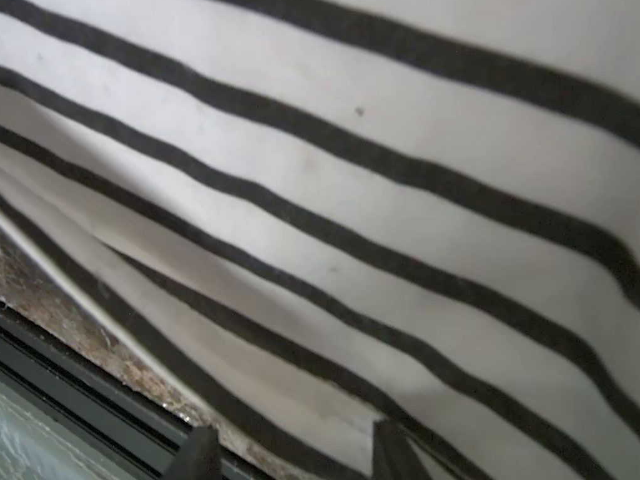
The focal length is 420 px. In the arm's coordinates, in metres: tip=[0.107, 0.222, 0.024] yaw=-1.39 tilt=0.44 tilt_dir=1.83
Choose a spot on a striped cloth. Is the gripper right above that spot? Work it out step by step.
Striped cloth: at (431, 125)
Spot straight below the gripper: (325, 388)
Gap right in the picture: about 0.016 m
Gap up in the picture: about 0.068 m
Picture right, in the arm's axes = (cos(yaw), sin(yaw)) = (cos(-1.39), sin(-1.39)) = (0.180, -0.984)
Picture up, in the arm's axes = (-sin(yaw), cos(yaw)) = (0.984, 0.180)
Move = gap right * picture right + gap up * picture up = 0.016 * (0.180, -0.984) + 0.068 * (0.984, 0.180) = (0.070, -0.004) m
New position = tip + move = (0.107, 0.222) + (0.070, -0.004) = (0.177, 0.218) m
Distance to move = sqrt(0.070^2 + (-0.004)^2) = 0.070 m
Lined up (within 0.02 m)? 0.070 >= 0.02, so no
